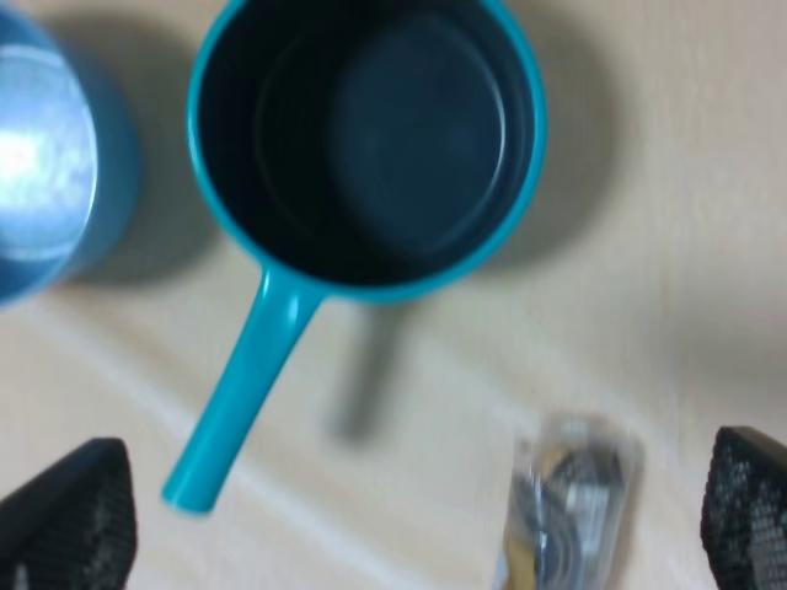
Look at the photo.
Along its own axes, the gripper should go toward the saucepan located at (370, 137) by 0.006 m left and 0.018 m up.
The remaining forward travel before the fingers are even with the saucepan located at (370, 137) is 0.198 m.
